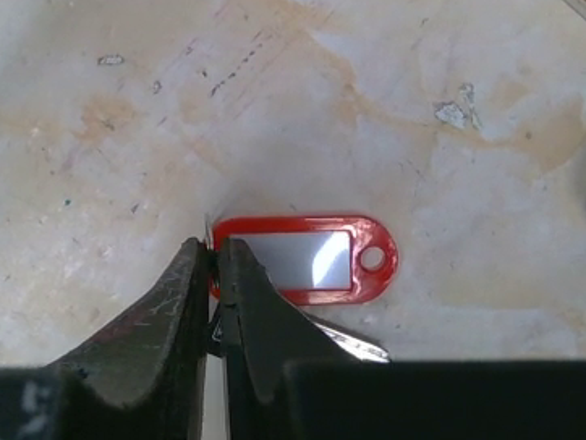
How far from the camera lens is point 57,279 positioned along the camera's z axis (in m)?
0.15

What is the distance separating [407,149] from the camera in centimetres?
16.0

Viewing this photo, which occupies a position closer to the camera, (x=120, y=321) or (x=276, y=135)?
(x=120, y=321)

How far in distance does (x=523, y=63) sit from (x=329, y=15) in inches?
1.98

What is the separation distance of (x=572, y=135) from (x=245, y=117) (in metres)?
0.08

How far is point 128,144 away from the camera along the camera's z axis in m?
0.15

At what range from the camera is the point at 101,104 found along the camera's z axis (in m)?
0.15

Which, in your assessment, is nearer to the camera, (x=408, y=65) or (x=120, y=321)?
(x=120, y=321)

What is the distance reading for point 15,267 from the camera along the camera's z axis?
15.1cm

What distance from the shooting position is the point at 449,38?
0.16m

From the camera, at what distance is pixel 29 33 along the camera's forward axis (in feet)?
0.48

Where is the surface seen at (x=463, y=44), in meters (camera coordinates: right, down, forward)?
(0.042, -0.044, 0.160)

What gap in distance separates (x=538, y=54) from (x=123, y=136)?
10.6 cm

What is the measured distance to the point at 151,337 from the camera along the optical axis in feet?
0.29

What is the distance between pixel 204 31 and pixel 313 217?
0.05 meters

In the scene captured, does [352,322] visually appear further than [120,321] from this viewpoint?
Yes

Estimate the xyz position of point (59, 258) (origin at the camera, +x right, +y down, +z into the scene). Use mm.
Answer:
(-58, 9, 152)

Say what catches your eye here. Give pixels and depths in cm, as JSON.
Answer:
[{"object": "red key tag", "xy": [306, 258], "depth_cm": 15.9}]
